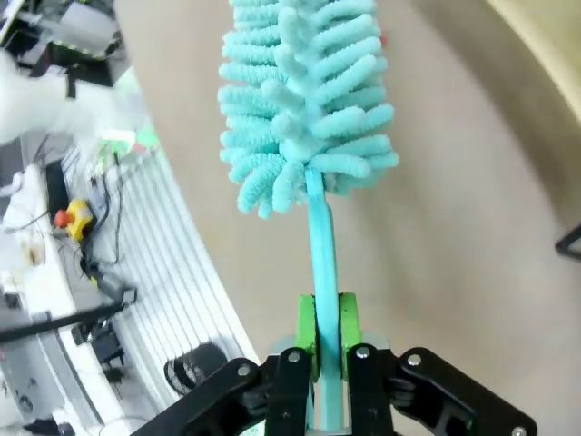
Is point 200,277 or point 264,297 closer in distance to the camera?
point 264,297

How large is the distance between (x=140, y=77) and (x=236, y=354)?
1.663 feet

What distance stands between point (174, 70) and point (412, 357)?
47.2 cm

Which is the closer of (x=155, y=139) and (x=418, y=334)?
(x=418, y=334)

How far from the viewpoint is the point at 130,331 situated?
70.7cm

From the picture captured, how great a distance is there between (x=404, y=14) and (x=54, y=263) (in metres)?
0.873

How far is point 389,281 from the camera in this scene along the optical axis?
1.044 feet

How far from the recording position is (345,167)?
0.138 metres

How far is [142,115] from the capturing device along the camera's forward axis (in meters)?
0.627

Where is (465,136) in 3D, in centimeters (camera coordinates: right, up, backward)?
(17.4, 8.6, -27.6)

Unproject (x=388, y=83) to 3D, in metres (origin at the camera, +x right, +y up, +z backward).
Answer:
(0.106, 0.146, -0.304)

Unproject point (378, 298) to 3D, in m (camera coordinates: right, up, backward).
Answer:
(0.097, -0.073, -0.324)

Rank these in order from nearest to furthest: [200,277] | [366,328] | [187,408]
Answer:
[187,408] < [366,328] < [200,277]

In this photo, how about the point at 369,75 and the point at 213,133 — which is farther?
the point at 213,133

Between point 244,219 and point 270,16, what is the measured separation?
0.268 meters

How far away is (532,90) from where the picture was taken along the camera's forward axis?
0.238m

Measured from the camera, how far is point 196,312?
60.5 centimetres

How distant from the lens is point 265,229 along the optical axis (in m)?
0.376

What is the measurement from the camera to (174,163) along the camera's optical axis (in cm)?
43.4

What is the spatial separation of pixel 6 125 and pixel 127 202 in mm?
336

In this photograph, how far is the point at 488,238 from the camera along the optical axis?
0.272 metres

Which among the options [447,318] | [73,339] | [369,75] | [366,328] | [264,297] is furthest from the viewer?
[73,339]

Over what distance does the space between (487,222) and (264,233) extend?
9.44 inches
